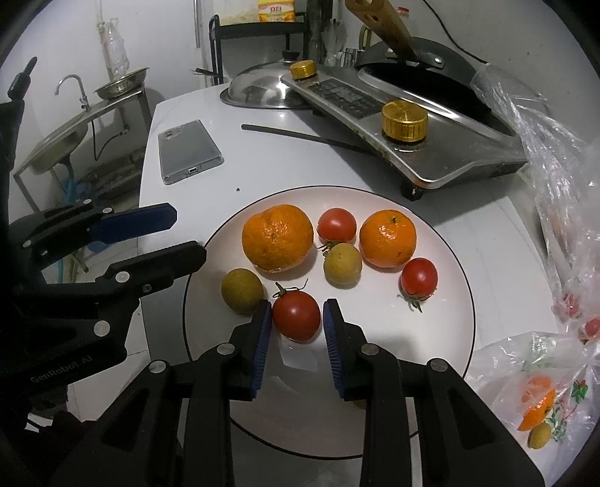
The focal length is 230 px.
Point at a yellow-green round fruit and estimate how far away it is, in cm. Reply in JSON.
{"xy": [242, 290], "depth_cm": 12.4}
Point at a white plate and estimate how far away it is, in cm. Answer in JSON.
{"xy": [443, 330], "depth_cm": 11.9}
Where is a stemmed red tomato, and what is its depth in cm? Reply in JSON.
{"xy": [296, 315], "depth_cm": 11.0}
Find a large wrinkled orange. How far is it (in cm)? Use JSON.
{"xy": [278, 237], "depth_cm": 12.5}
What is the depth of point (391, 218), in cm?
14.1
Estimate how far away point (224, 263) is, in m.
0.14
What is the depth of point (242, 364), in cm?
7.4
